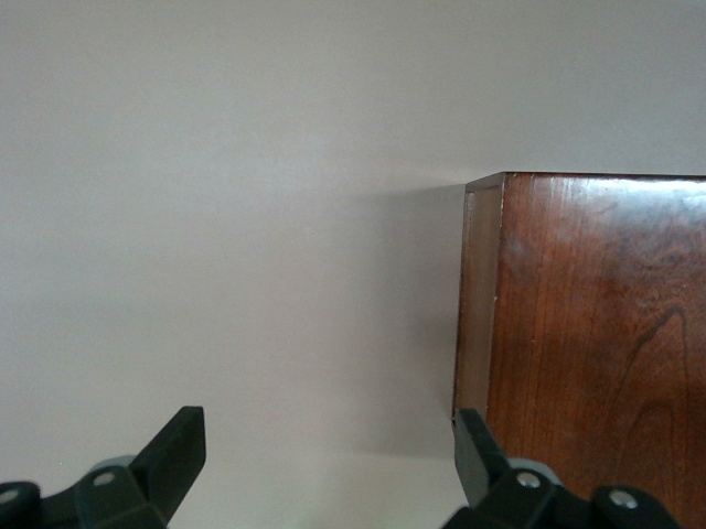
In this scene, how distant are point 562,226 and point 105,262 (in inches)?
24.60

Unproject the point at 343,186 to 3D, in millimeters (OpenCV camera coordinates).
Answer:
(-18, -115, 596)

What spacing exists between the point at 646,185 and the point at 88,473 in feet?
1.39

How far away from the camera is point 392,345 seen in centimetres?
62.1

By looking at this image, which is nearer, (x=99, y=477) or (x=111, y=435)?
(x=99, y=477)

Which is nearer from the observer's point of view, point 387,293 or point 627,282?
point 627,282

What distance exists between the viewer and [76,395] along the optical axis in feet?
2.23

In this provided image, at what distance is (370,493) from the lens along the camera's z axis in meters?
0.66

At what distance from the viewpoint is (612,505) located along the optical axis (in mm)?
96

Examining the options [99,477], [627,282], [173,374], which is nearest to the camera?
[99,477]

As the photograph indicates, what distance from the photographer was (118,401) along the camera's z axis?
676 millimetres

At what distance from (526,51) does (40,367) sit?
0.86m

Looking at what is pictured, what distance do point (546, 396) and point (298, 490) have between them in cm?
44.7

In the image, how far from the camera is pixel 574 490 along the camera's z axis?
0.41 metres

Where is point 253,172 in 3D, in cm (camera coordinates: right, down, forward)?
(-14.6, -13.7, 60.6)

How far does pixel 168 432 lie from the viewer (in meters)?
0.13

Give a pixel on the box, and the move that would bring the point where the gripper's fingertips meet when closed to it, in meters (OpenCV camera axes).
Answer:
[595,332], offset (0.226, -0.005, 0.219)

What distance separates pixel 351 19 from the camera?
56.5 centimetres
